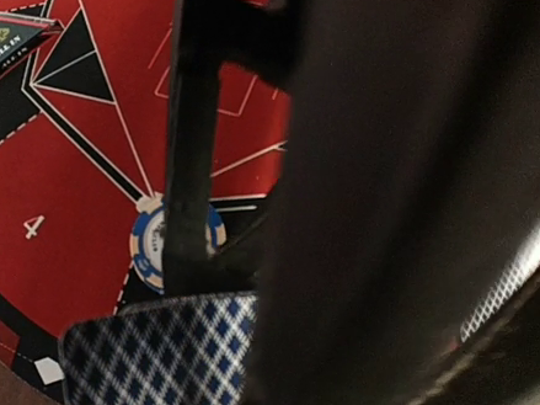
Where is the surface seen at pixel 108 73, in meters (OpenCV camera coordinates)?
(-0.086, -0.070, 0.203)

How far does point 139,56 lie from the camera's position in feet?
0.678

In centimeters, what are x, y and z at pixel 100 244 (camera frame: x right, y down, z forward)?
(-7.6, 1.8, 17.5)

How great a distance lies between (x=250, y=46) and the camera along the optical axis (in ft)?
0.290

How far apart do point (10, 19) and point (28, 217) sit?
137 millimetres

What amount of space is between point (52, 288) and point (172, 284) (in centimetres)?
10.8

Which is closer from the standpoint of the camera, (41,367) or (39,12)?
(41,367)

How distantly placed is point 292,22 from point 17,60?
7.81 inches

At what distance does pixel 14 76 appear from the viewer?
0.204 m

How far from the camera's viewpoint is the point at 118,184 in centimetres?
18.4

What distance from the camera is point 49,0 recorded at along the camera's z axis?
0.223 m

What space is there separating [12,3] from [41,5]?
0.092ft

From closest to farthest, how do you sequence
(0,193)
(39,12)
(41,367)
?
(41,367) → (0,193) → (39,12)

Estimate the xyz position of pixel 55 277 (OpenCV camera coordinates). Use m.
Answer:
(-0.098, 0.033, 0.170)

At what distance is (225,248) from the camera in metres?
0.102

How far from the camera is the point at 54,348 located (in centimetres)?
16.0

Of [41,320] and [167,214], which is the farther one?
[41,320]

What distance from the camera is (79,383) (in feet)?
0.154

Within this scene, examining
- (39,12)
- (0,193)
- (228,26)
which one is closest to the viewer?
(228,26)

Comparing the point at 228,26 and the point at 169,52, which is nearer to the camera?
the point at 228,26

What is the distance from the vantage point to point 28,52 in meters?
0.208

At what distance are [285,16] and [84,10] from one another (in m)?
0.189

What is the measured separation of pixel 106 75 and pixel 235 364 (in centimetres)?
18.9
